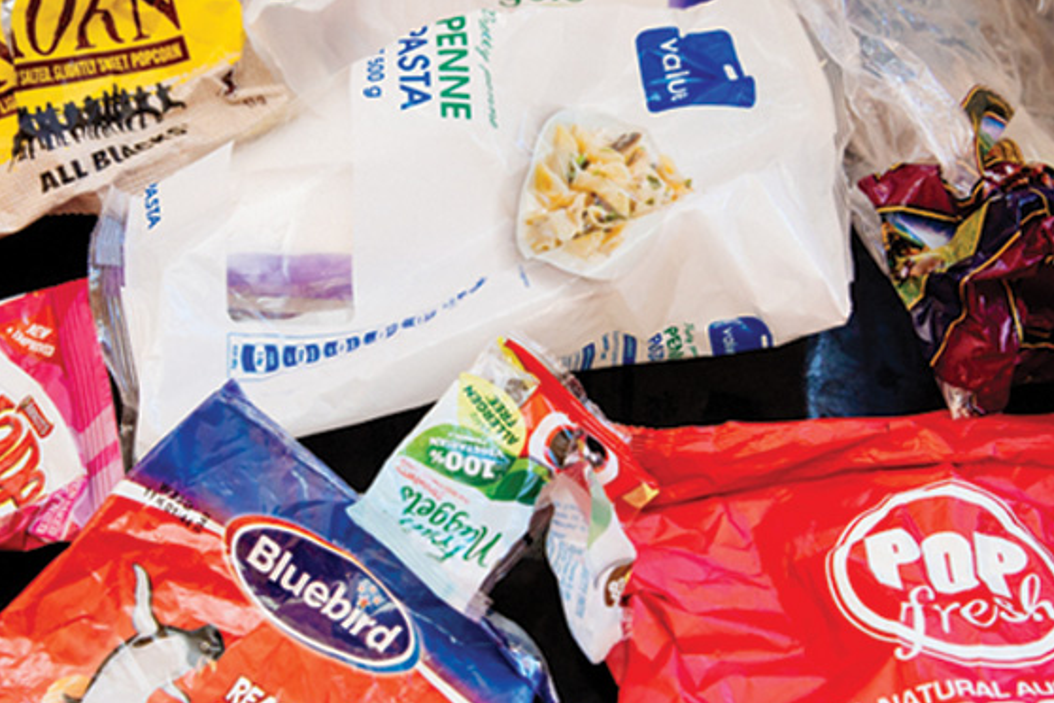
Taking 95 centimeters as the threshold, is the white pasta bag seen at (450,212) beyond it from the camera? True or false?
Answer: false
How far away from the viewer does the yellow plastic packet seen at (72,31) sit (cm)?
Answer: 49.7
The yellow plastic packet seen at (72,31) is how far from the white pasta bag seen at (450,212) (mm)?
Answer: 138
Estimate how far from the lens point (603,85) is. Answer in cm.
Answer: 50.1
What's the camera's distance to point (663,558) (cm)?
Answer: 45.9
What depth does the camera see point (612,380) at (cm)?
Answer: 51.7
